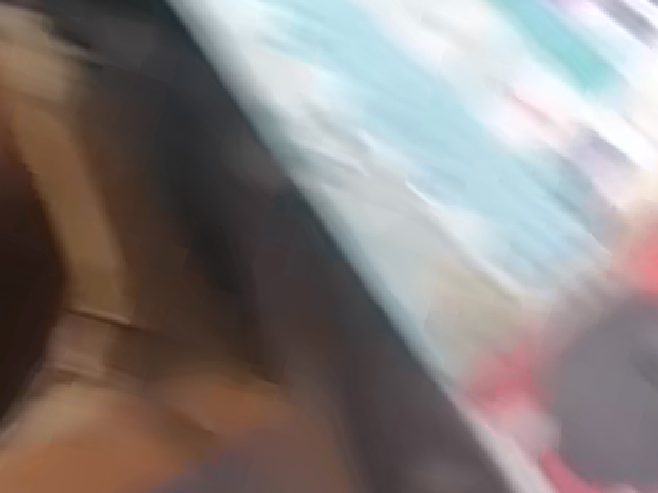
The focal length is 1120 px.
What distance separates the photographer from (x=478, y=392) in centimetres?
78.9

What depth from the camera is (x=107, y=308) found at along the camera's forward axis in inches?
42.06

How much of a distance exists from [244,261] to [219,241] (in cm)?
5.2

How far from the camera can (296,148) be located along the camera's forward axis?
87.5 cm

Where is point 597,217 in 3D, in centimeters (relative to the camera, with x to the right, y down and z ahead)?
(19.5, -2.1, 80.4)

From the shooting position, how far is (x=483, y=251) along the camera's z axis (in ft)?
2.69

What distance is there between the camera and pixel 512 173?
0.83m

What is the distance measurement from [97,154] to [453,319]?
3.989 feet

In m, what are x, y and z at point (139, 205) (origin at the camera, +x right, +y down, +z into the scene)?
(-0.295, -0.066, 1.957)

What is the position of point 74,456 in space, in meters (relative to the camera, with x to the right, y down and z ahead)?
(-0.214, 0.185, 1.062)

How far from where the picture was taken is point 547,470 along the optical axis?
76.6 cm

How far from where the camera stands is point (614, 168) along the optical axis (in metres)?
0.81

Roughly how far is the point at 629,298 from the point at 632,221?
6.0 cm

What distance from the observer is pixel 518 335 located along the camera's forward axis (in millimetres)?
793

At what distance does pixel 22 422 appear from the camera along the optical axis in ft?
3.43

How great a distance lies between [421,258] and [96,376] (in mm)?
367

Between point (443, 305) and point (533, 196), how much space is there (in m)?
0.10
